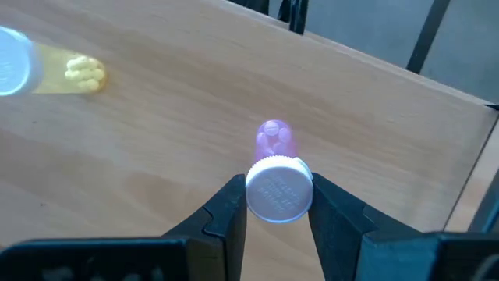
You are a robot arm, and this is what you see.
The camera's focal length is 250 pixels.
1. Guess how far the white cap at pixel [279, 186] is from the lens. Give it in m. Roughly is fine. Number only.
0.09
